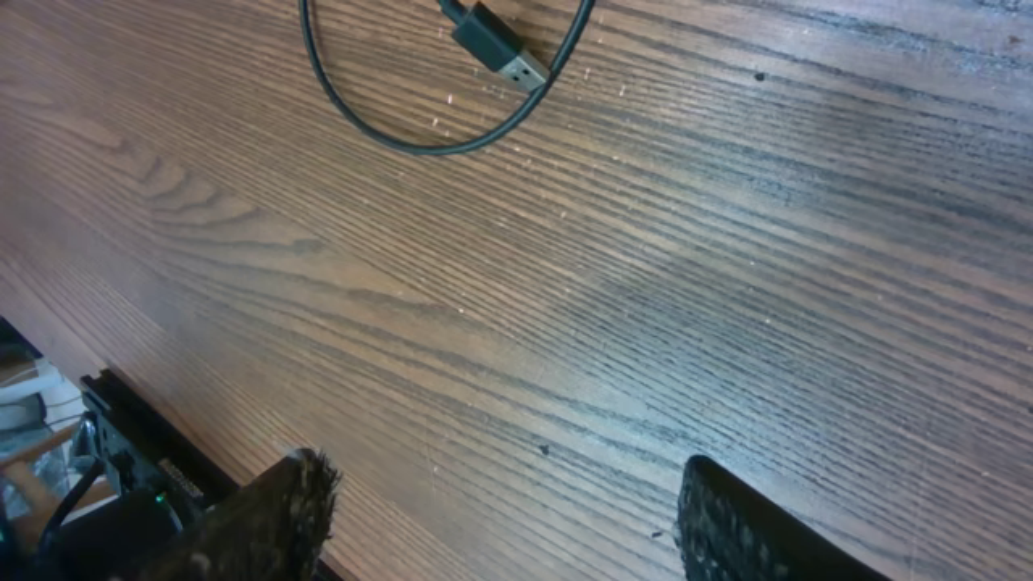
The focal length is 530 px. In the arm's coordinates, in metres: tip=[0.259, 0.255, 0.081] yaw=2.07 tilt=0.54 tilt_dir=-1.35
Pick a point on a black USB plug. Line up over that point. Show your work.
Black USB plug: pixel (481, 33)
Spot straight below the gripper: (653, 328)
Error right in the image ≈ -0.052 m
Error up in the image ≈ 0.089 m
Image right, in the arm's axes = (cos(yaw), sin(yaw)) = (cos(2.07), sin(2.07)) = (-0.479, 0.878)
Image up, in the arm's axes = (-sin(yaw), cos(yaw)) = (-0.878, -0.479)
Move = error right × image right + error up × image up = -0.052 × (-0.479, 0.878) + 0.089 × (-0.878, -0.479) = (-0.053, -0.088) m
Goal = tip + move = (0.259, 0.255) + (-0.053, -0.088) = (0.206, 0.167) m
Distance to move = √((-0.053)² + (-0.088)²) = 0.103 m
Already lined up (within 0.02 m)? 0.103 ≥ 0.02, so no
